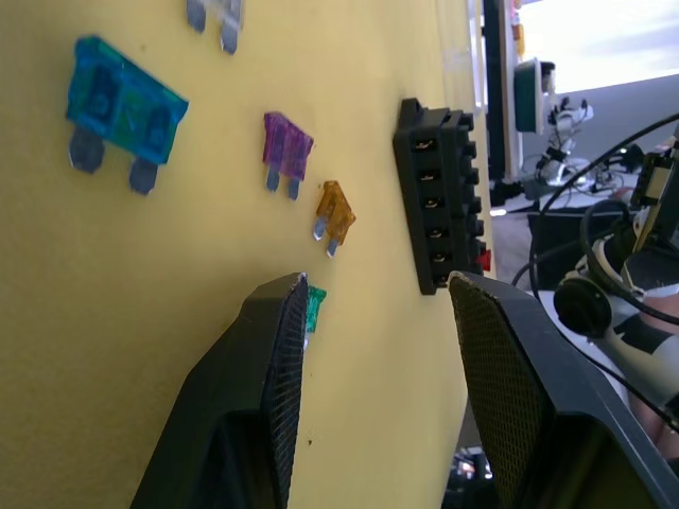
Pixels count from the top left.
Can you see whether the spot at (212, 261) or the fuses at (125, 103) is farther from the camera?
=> spot at (212, 261)
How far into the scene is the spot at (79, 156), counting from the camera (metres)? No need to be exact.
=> 0.07
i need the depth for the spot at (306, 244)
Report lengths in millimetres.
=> 130
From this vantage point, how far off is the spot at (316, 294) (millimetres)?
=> 130
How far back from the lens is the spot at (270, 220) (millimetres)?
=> 114
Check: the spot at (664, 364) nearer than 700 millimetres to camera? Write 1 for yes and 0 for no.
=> 1
